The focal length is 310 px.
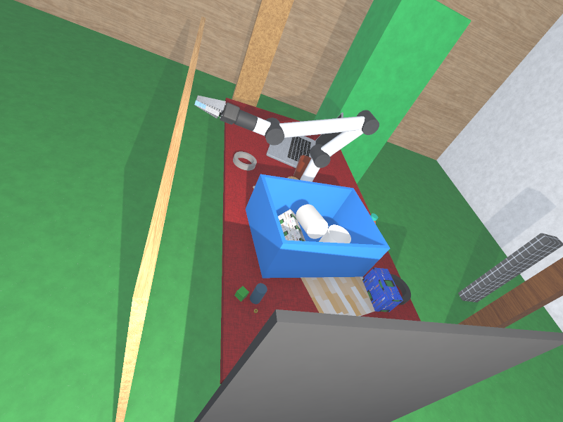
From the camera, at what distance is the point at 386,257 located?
49.62 inches

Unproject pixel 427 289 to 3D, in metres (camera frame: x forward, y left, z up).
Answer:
(2.417, -1.152, -0.619)

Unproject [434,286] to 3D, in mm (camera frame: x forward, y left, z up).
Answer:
(2477, -1237, -612)

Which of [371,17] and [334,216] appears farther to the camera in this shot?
[371,17]

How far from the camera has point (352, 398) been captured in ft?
2.698

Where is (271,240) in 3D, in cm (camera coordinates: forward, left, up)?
(91.3, 3.0, -8.7)

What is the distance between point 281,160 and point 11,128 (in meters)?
1.828

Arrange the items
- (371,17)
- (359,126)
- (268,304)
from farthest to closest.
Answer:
(371,17), (359,126), (268,304)

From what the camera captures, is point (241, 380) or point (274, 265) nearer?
point (241, 380)

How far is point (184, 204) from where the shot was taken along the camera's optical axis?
6.795 feet

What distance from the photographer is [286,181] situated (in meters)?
1.078

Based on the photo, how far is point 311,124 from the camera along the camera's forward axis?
42.95 inches

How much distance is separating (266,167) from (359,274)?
0.623 metres

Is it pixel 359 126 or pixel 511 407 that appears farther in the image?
pixel 511 407

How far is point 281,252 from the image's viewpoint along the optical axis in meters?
0.874

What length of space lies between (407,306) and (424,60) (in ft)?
4.873

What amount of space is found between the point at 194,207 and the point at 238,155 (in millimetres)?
871

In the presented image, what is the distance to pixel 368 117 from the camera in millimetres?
1147

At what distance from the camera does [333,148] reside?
1209 mm

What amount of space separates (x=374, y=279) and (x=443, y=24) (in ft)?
5.030

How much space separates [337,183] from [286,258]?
2.451 feet

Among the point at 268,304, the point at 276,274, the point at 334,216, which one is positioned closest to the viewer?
the point at 268,304

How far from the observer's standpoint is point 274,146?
1538 mm
